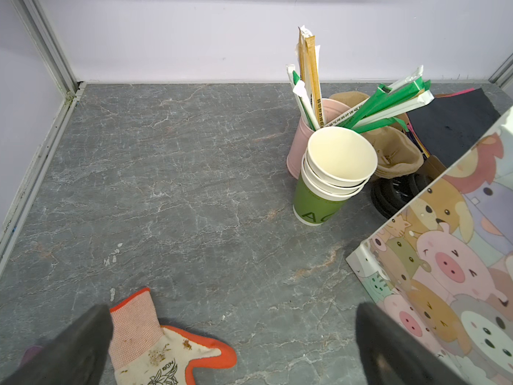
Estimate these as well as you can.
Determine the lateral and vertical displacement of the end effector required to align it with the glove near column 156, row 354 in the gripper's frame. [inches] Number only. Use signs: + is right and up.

(-3.3, -8.7)

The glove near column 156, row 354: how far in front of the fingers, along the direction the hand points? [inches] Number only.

4.5

